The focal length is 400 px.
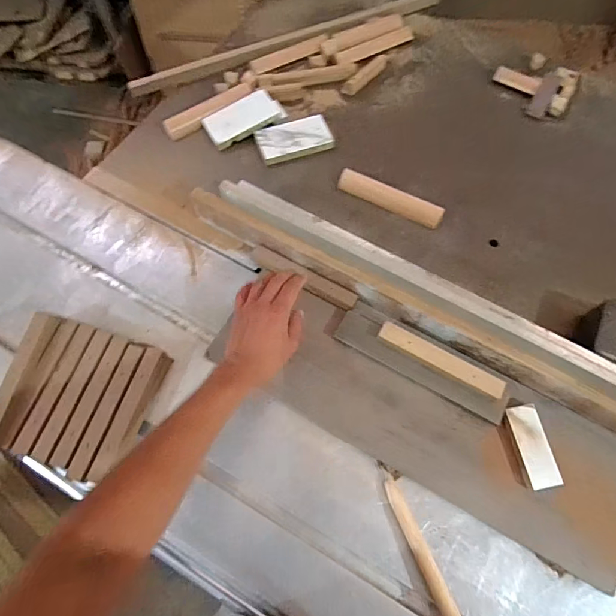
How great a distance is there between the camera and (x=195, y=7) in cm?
156.8

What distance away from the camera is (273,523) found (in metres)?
0.508

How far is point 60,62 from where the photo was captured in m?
1.646

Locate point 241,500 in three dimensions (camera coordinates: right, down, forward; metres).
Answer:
(-0.086, 0.246, 0.516)

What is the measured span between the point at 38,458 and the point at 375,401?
0.431 m

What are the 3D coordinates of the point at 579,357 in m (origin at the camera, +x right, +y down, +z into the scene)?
(0.340, 0.062, 0.504)

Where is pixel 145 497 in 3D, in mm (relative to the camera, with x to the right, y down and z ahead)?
(-138, 161, 343)

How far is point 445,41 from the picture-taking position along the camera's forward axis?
84.3 centimetres

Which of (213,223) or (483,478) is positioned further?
(213,223)

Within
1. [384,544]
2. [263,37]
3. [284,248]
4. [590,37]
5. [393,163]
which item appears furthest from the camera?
[590,37]

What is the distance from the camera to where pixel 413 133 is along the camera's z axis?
750 millimetres

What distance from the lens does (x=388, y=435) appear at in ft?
1.761

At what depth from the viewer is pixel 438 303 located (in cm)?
52.5

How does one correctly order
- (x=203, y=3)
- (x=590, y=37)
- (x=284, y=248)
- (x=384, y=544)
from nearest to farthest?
(x=384, y=544)
(x=284, y=248)
(x=203, y=3)
(x=590, y=37)

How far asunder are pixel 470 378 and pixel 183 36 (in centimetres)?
177.4

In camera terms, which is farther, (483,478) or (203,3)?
(203,3)

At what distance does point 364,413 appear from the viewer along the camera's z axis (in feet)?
1.793

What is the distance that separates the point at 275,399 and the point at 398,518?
0.212m

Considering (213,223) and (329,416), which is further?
(213,223)

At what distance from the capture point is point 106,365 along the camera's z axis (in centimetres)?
53.8

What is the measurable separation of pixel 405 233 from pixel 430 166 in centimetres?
15.8

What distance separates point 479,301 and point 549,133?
17.28 inches

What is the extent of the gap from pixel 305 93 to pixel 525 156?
0.427 meters
